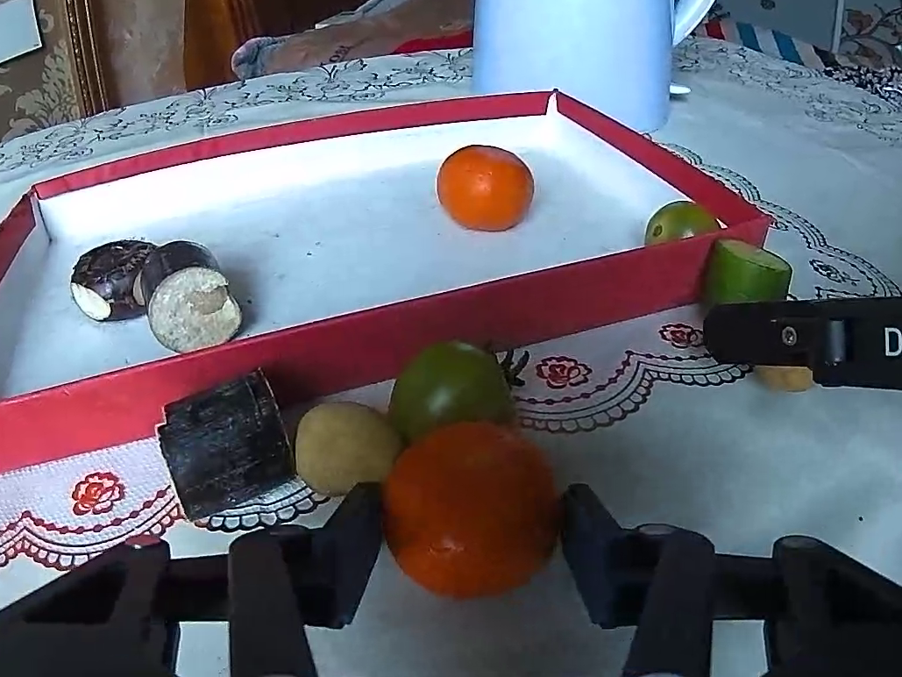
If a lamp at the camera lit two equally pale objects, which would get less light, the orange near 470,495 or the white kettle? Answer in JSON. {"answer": "the white kettle"}
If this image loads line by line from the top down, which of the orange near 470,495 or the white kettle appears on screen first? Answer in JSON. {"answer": "the white kettle"}
